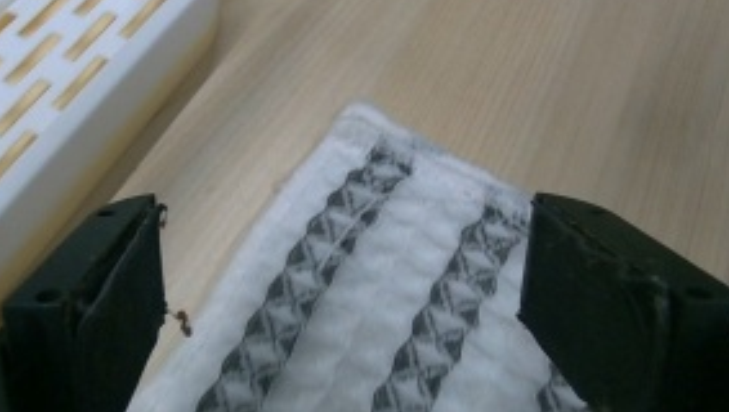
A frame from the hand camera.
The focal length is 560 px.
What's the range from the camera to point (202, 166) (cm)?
15.8
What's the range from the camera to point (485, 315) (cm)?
14.9
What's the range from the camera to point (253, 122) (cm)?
16.8
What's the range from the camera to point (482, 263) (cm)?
15.4
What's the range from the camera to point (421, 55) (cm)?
19.1
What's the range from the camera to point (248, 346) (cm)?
13.4
